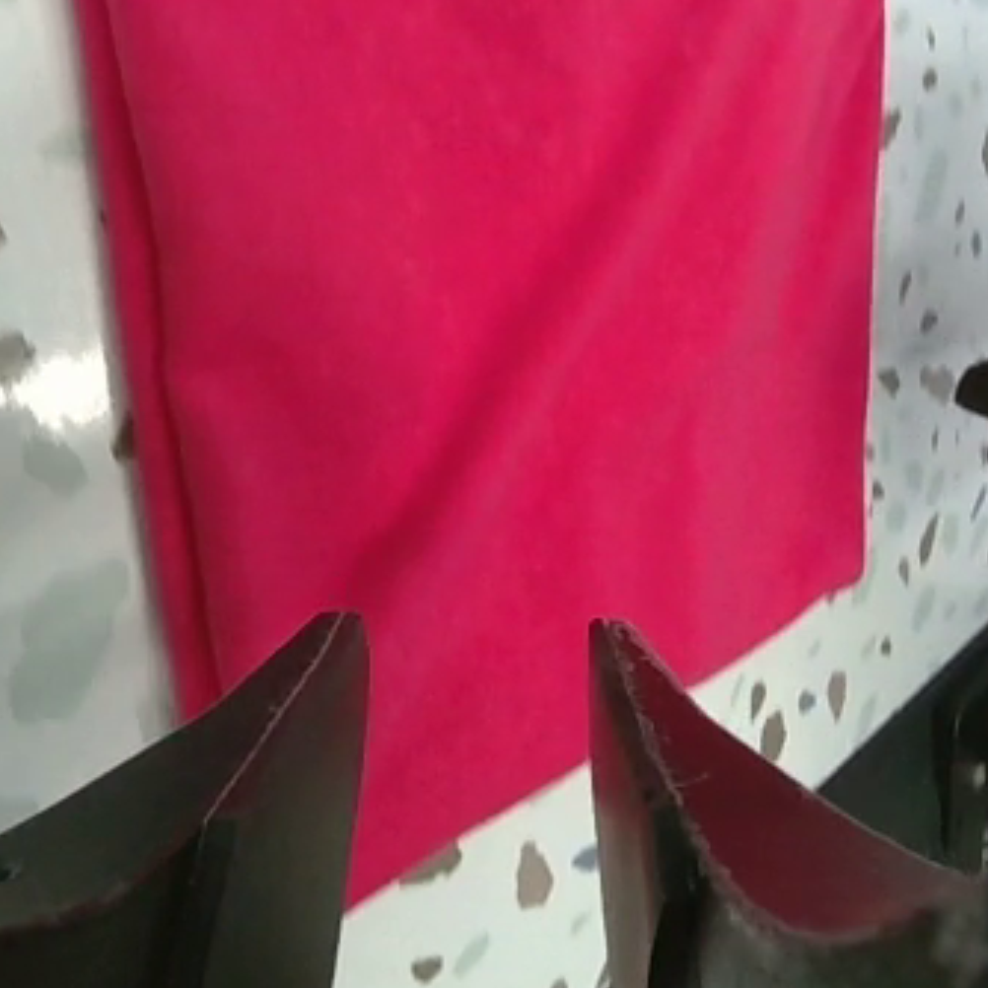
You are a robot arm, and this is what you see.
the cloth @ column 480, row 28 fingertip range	113 mm.
